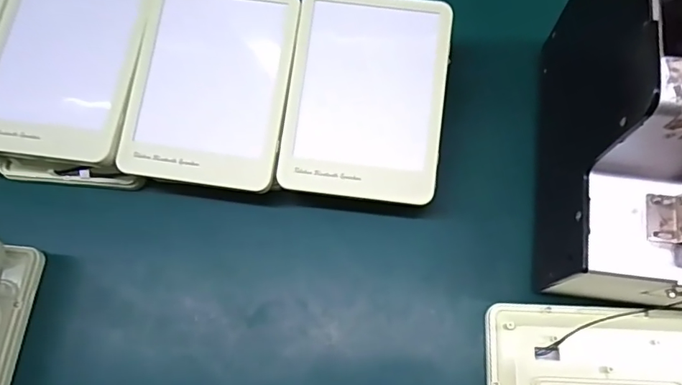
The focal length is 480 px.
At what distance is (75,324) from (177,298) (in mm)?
67

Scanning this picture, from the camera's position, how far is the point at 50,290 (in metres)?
0.324

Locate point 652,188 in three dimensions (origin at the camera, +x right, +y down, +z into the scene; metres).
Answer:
(0.162, -0.002, 0.240)

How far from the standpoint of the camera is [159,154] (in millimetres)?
311

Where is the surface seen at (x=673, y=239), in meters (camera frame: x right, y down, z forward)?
(0.167, 0.023, 0.230)

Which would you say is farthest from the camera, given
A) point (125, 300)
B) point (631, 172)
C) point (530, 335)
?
point (125, 300)

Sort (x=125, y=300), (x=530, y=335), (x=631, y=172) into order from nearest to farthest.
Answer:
(x=631, y=172), (x=530, y=335), (x=125, y=300)

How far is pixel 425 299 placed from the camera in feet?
1.009

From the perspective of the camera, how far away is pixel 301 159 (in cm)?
30.6

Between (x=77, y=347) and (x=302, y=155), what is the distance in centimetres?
18.8

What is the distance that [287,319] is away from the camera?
1.012 feet

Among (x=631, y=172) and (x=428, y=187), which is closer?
(x=631, y=172)

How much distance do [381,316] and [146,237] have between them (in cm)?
16.9

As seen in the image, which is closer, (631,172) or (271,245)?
(631,172)

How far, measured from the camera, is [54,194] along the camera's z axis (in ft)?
1.175

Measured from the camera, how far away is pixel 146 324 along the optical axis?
31.1 centimetres

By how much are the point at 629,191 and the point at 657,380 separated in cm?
11.8

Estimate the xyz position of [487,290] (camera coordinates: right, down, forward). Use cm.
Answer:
(9.6, 6.4, 30.5)

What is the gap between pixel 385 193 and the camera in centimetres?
29.9

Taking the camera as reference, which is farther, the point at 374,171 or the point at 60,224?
the point at 60,224

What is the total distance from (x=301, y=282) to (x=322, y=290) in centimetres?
1.5

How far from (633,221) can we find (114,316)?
0.313m

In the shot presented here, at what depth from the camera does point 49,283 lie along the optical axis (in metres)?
0.325
